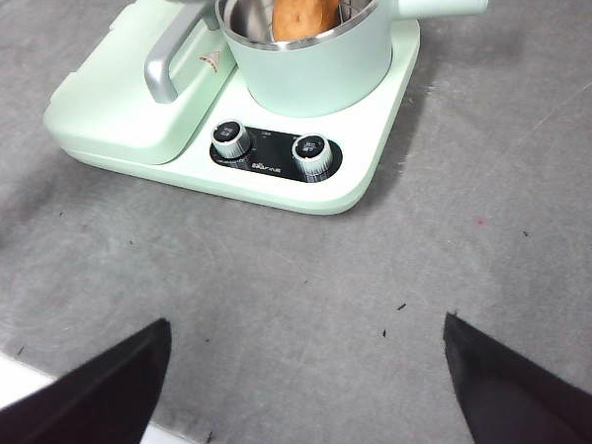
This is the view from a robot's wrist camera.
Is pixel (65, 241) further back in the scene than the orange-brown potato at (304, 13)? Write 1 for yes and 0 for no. 1
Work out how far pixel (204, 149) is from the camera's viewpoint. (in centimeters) About 44.0 cm.
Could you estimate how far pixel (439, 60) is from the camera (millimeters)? About 507 mm.
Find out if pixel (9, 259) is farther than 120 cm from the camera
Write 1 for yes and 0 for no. 0
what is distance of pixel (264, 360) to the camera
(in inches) About 14.7 in.
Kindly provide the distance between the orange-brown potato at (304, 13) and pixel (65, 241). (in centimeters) About 34.4 cm.
